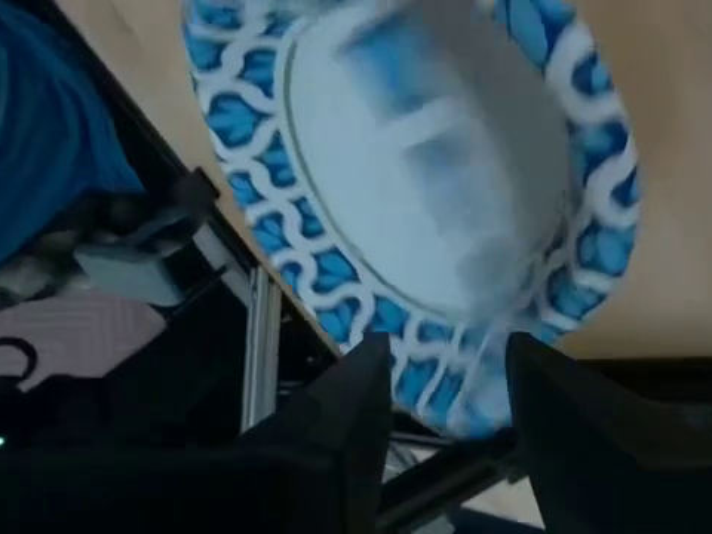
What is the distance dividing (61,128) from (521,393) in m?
0.983

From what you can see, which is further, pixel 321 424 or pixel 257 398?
pixel 257 398

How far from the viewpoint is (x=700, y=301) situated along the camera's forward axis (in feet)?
0.580

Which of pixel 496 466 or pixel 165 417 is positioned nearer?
pixel 496 466

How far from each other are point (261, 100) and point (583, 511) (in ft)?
0.669

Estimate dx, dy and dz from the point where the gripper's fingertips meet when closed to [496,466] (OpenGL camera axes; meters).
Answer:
(0.047, -0.078, -0.120)

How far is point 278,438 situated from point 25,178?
978 mm

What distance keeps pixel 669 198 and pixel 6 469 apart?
7.46 inches

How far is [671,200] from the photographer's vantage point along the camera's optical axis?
16.2 centimetres

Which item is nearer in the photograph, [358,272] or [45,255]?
[358,272]

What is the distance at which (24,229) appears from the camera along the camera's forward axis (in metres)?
0.899

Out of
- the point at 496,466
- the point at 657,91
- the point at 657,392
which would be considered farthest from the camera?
the point at 496,466

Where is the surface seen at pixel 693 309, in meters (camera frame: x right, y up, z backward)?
(0.136, -0.017, -0.180)

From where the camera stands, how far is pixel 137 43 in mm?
305

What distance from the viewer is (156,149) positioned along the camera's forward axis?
1.203 ft

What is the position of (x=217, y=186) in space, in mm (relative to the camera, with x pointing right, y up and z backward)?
(-97, 57, -350)

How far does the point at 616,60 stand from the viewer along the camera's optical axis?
0.147 meters

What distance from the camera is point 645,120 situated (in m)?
0.152

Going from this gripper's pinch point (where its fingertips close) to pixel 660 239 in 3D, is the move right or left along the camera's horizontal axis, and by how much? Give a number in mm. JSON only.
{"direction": "right", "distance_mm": 95}

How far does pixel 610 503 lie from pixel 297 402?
0.148 ft

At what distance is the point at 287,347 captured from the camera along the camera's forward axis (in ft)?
1.318

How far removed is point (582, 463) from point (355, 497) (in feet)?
0.110

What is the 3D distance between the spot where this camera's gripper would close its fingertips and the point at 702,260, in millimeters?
125

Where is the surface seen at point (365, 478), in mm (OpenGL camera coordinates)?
(2, -34, -78)

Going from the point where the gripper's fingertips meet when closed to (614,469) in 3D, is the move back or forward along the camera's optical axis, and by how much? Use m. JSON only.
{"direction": "back", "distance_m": 0.050}

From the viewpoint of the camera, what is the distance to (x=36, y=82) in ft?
2.725

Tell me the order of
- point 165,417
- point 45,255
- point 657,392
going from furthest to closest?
point 45,255 > point 165,417 > point 657,392
